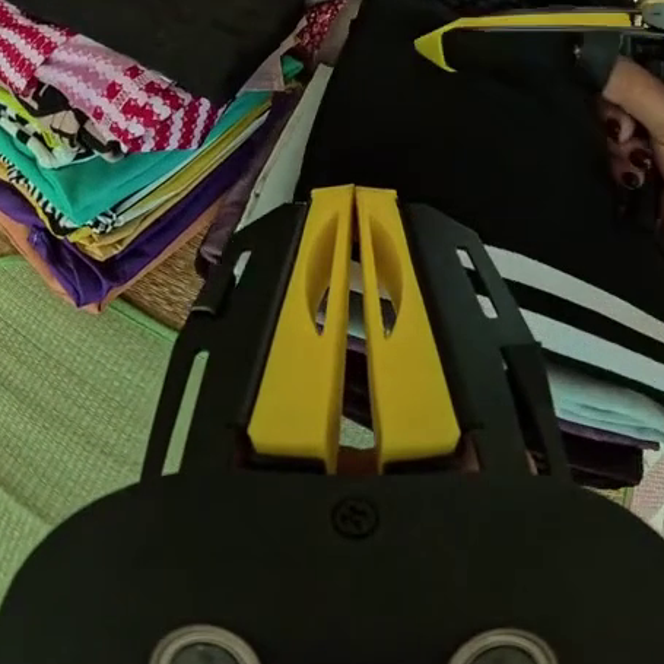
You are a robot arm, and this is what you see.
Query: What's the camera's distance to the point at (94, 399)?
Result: 359mm
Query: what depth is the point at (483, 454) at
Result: 67mm
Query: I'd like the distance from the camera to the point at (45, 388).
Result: 350mm
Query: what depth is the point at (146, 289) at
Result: 405mm
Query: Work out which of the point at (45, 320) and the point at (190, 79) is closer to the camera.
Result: the point at (190, 79)
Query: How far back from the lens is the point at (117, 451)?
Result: 349mm
